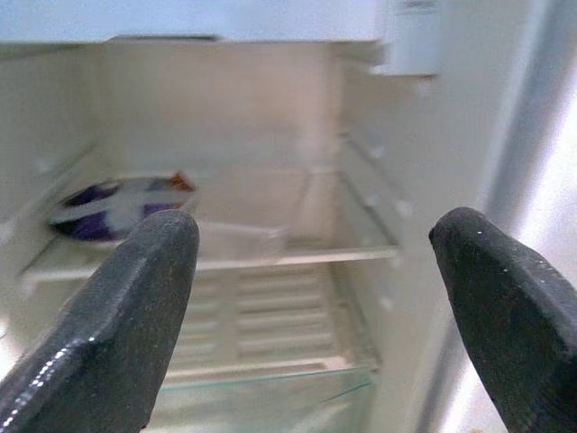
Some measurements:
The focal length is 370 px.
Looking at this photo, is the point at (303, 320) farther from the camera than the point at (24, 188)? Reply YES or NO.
YES
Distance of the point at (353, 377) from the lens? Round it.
Somewhere near 45 centimeters.
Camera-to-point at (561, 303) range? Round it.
It's roughly 6 centimeters from the lens.
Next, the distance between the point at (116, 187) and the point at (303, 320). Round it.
It comes to 29 centimeters.
